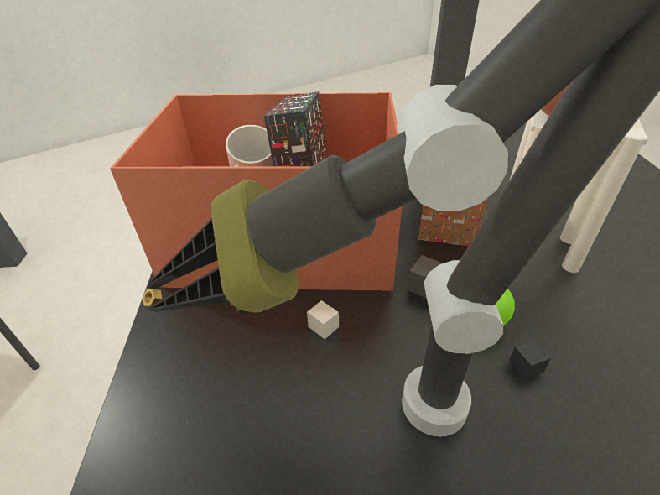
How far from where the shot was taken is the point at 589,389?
520mm

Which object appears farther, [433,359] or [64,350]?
[64,350]

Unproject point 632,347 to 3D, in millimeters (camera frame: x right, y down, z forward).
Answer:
(414, 137, 566)

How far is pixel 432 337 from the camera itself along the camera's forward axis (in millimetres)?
413

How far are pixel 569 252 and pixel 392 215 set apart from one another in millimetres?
324

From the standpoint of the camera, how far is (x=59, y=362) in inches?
64.65

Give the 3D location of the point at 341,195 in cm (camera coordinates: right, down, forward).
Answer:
(0.8, -3.4, 27.3)

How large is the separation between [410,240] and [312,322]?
10.45 inches

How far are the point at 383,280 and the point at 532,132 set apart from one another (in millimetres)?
296

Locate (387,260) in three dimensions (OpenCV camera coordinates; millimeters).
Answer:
(86, 19, 616)

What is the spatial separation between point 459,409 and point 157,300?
346 mm

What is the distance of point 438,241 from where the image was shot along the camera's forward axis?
744 mm

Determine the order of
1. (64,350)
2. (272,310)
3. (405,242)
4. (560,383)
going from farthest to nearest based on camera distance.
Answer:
(64,350), (405,242), (272,310), (560,383)

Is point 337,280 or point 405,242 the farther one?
point 405,242

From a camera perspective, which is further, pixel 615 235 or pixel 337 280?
pixel 615 235

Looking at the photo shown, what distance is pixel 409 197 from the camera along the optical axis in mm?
275

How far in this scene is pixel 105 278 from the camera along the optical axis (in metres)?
2.004

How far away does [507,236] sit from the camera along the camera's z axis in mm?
311

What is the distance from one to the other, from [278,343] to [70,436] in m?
1.273

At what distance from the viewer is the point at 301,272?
25.17 inches

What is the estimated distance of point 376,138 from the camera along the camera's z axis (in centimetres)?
76.5

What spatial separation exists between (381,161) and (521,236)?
0.124 metres

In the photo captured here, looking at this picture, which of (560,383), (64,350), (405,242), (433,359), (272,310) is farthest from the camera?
(64,350)
